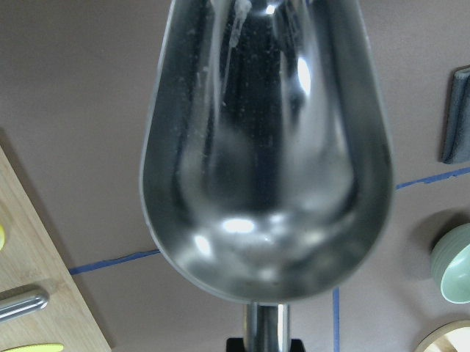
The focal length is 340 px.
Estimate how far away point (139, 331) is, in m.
0.471
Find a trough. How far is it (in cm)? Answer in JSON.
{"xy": [269, 146], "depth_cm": 13.4}
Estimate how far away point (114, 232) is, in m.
0.392
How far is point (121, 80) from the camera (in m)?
0.319
